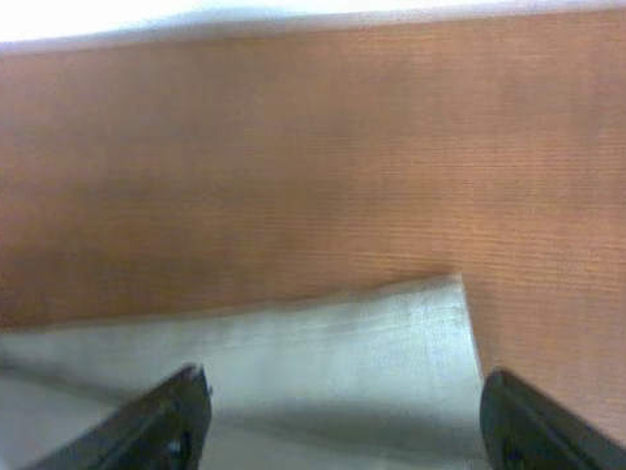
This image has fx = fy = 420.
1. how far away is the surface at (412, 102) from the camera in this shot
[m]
I'd say 0.225 meters.
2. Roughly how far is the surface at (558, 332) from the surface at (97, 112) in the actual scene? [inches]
Best guess: 12.0 inches.
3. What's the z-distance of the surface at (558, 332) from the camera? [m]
0.176 meters, roughly.
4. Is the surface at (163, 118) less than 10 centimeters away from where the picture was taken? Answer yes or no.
no
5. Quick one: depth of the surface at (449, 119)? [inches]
Approximately 8.5 inches.
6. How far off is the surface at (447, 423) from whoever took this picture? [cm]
I'd estimate 18.1 centimeters.
